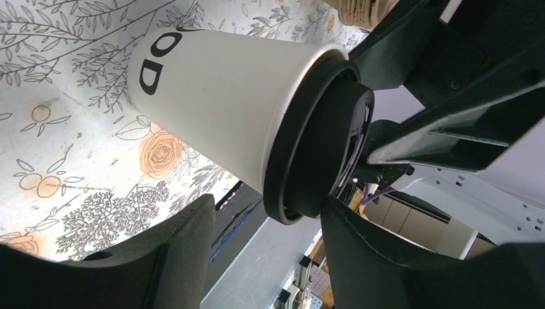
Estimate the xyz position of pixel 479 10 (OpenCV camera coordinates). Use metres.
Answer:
(0.127, -0.088, 0.185)

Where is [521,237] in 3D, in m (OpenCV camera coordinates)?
(0.304, 0.101, 0.366)

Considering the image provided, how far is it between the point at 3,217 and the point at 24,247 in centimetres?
2.4

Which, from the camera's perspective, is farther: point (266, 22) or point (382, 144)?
point (266, 22)

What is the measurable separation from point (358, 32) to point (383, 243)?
19.44 inches

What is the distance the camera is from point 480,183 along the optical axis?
397 mm

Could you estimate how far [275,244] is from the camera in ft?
1.851

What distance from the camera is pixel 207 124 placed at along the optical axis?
144 mm

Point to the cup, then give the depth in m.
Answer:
(219,105), 0.137 m

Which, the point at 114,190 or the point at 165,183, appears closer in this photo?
the point at 114,190

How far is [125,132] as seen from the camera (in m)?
0.194

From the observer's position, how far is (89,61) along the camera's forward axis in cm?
15.9

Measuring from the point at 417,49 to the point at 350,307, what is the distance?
0.177m

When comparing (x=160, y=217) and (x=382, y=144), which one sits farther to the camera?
(x=160, y=217)

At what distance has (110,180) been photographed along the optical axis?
0.199 m

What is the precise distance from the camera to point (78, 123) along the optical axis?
166 mm

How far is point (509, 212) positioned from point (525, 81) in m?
0.323

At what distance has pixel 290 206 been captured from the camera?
5.54 inches
